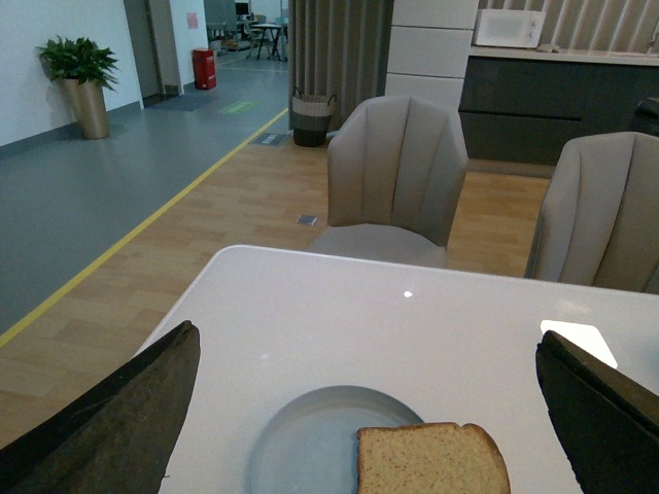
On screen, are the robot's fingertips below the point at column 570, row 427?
no
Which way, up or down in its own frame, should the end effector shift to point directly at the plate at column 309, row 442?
down
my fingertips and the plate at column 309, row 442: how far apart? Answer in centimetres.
40.2
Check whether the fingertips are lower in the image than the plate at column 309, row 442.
no
